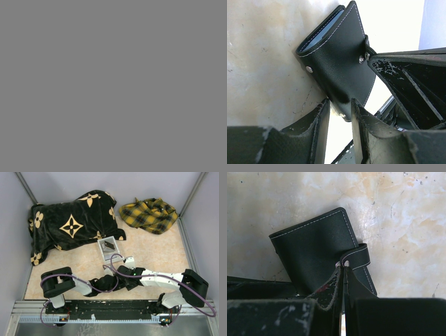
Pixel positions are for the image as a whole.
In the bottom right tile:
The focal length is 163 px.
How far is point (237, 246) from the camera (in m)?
0.16
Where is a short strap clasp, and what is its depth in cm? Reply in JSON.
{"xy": [356, 256], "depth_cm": 16.3}
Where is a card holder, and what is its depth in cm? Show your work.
Pixel: (313, 257)
Edge pixels: (290, 277), (367, 247)
Span in pixels = √((367 - 290)² + (277 - 247)²) = 83 px
Actual span ≈ 8.5 cm
Depth = focal length × actual span / span in pixels = 163 × 8.5 / 83 = 16.7 cm
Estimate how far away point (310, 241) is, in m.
0.16
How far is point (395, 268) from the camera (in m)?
0.19
